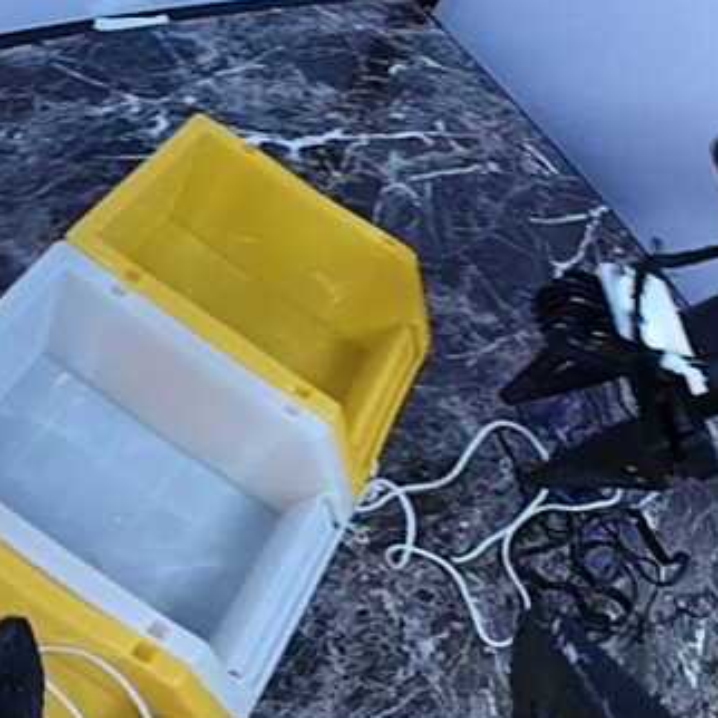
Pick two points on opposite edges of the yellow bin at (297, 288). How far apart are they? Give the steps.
Real size: about 18.3 cm
Edge pixels: (145, 162), (404, 391)
Size in pixels = sqrt((404 - 145)^2 + (391 - 162)^2) = 346 px
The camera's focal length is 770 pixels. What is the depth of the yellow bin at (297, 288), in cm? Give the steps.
Distance from the camera = focal length * real size / size in pixels = 770 * 18.3 / 346 = 40.7 cm
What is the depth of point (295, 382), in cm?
32.3
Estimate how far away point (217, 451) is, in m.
0.354
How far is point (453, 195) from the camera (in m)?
0.575
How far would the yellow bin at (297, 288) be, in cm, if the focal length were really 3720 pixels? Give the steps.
Distance from the camera = focal length * real size / size in pixels = 3720 * 18.3 / 346 = 196.8 cm
